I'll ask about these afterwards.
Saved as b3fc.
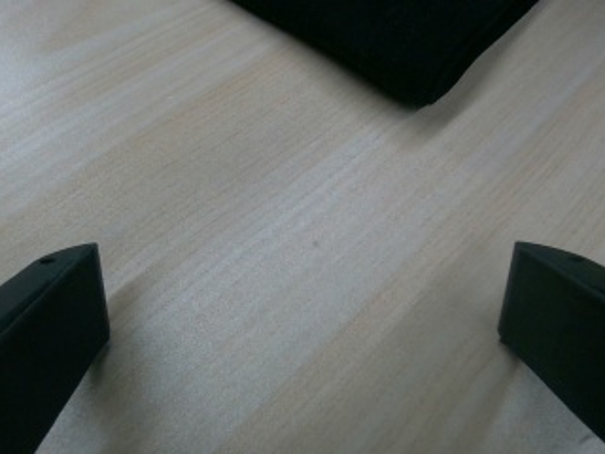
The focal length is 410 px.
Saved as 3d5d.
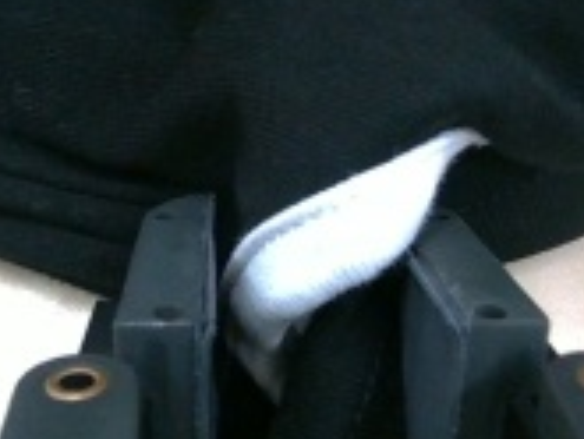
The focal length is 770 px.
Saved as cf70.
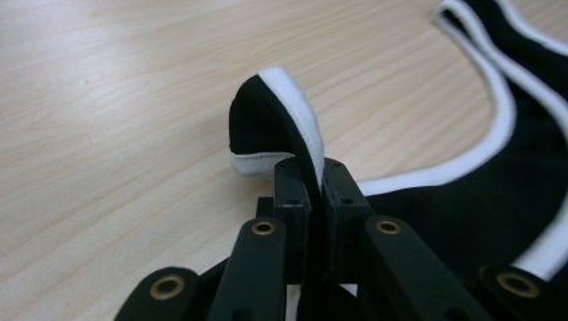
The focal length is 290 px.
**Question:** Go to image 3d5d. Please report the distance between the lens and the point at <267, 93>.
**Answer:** 10.4 cm

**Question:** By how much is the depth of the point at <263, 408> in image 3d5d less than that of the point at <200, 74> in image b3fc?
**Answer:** 4.5 cm

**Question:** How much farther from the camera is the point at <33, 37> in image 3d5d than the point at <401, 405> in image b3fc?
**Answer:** 2.1 cm

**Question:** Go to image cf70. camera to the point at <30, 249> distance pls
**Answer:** 11.7 cm

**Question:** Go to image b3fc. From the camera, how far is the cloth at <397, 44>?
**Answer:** 13.7 cm

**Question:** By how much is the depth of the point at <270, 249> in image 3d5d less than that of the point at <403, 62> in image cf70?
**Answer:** 10.4 cm

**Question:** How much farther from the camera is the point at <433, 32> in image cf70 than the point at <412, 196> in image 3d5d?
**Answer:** 12.5 cm

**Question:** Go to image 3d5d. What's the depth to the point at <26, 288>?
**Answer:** 11.0 cm

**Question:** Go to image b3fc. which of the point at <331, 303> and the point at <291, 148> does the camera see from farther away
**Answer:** the point at <291, 148>

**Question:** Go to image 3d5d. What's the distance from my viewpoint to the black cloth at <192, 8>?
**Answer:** 12.1 cm

